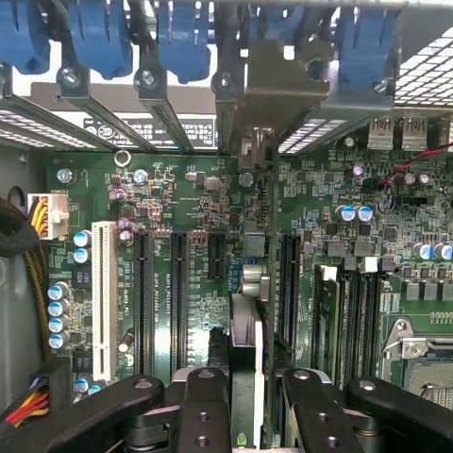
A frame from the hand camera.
The span of the white connector strip at pixel (103, 230) along its longest direction is 85 millimeters.
A grasp on the white connector strip at pixel (103, 230) requires a jaw opening of about 12 millimeters.
The camera depth at the white connector strip at pixel (103, 230) is 194 millimeters.
